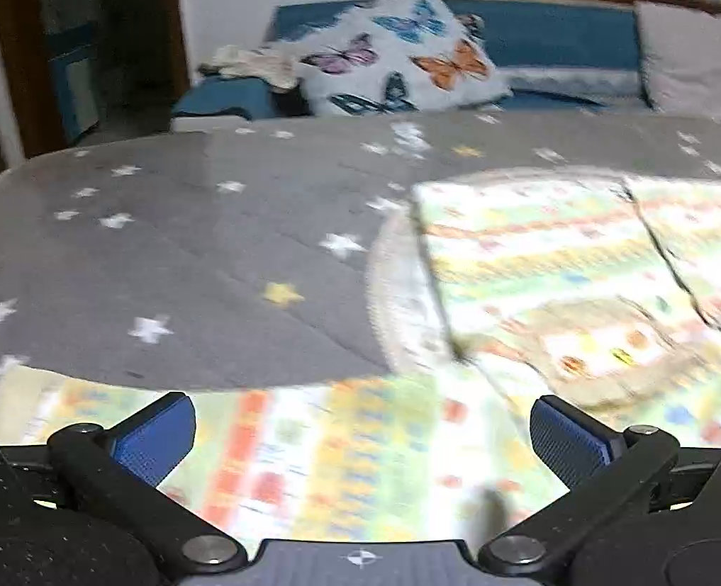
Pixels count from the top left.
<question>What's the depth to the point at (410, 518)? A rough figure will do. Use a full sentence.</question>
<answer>Judging by eye, the point at (410, 518) is 7 inches from the camera.</answer>
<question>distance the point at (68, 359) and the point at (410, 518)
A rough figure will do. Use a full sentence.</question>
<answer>A straight line from the point at (68, 359) to the point at (410, 518) would be 8 inches long.</answer>
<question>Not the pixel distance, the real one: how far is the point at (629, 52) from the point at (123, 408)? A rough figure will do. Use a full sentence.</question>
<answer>The segment joining the point at (629, 52) and the point at (123, 408) has a length of 83 inches.</answer>
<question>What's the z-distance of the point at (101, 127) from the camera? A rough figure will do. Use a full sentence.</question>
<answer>From the viewpoint of this photo, the point at (101, 127) is 118 inches away.</answer>
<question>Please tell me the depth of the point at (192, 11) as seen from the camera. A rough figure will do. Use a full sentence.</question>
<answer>From the lens, the point at (192, 11) is about 67 inches away.</answer>
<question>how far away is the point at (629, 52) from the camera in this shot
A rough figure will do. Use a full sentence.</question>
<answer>The point at (629, 52) has a depth from the camera of 67 inches.</answer>
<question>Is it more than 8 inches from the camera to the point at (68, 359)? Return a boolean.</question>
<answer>True</answer>
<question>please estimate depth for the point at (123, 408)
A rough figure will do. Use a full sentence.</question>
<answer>From where the picture was taken, the point at (123, 408) is about 9 inches away.</answer>
